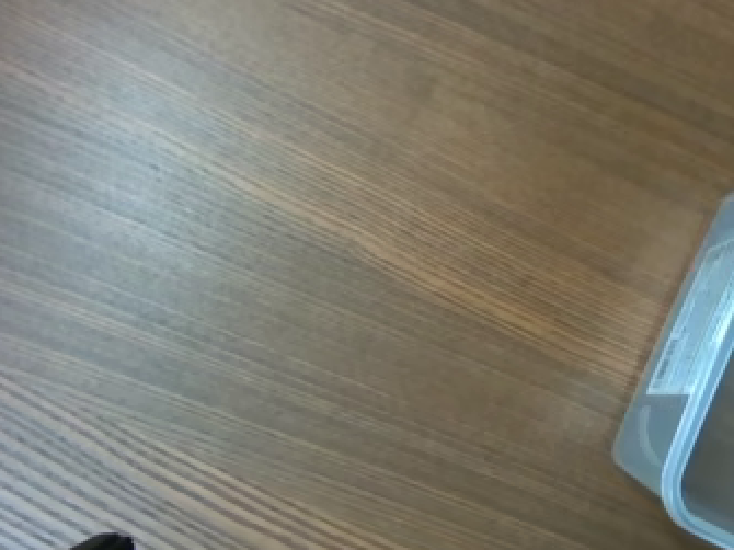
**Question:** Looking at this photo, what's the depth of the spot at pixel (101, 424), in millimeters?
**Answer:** 352 millimeters

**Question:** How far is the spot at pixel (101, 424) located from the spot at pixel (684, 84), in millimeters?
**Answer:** 342 millimeters

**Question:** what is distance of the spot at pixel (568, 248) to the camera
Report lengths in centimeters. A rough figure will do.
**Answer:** 36 centimeters

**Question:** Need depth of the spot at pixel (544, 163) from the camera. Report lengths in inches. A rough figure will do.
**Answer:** 14 inches

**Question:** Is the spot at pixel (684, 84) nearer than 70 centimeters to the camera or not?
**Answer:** Yes

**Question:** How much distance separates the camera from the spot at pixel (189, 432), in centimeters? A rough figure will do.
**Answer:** 35 centimeters

